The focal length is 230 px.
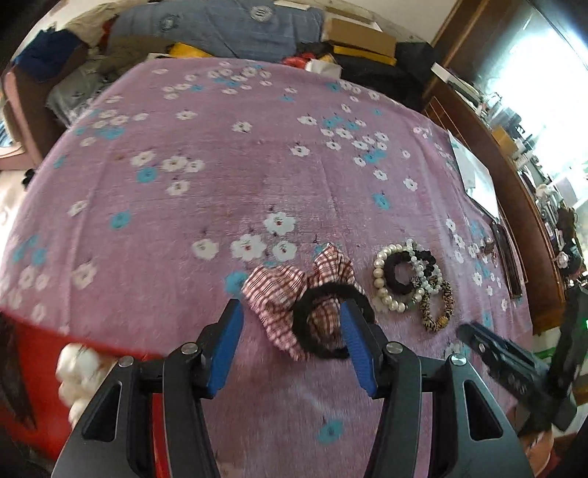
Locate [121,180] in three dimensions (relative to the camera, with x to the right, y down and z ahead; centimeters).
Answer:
(-17.1, -6.5, 17.1)

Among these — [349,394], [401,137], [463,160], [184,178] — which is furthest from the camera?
[463,160]

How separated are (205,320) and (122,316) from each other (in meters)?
0.068

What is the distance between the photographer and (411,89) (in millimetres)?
866

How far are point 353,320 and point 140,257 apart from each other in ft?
0.527

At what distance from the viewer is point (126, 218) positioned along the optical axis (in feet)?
0.521

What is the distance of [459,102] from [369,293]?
982mm

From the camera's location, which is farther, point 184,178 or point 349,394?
point 184,178

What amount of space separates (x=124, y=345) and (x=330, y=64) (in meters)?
1.065

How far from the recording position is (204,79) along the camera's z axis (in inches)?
10.85

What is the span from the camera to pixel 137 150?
189 mm

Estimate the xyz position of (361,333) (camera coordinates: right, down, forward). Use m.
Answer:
(0.029, 0.038, 0.089)

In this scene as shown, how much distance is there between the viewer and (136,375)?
0.054 m

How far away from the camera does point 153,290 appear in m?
0.144

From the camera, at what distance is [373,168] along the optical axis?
0.269 meters

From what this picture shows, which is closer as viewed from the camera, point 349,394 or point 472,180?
point 349,394

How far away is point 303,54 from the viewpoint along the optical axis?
80.6 centimetres

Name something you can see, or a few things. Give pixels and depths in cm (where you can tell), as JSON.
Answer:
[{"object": "black furry hair tie", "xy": [333, 322]}, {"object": "plaid scrunchie", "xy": [290, 291], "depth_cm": 14.3}]
